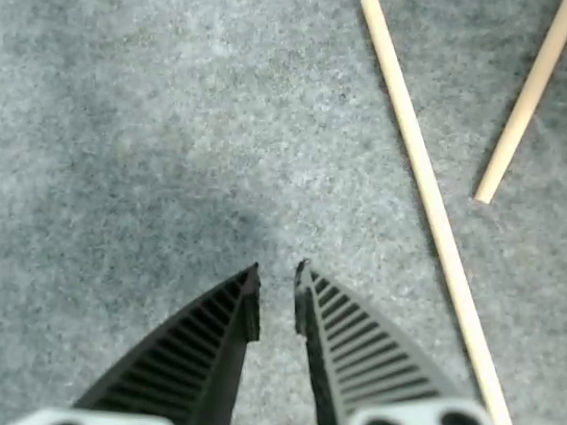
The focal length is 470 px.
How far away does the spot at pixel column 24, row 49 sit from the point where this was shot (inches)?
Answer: 6.7 in.
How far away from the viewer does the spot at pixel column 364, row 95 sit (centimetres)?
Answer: 15.0 cm.
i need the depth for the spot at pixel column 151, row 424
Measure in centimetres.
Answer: 7.4 cm.
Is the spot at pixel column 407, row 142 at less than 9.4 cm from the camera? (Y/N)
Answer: N.
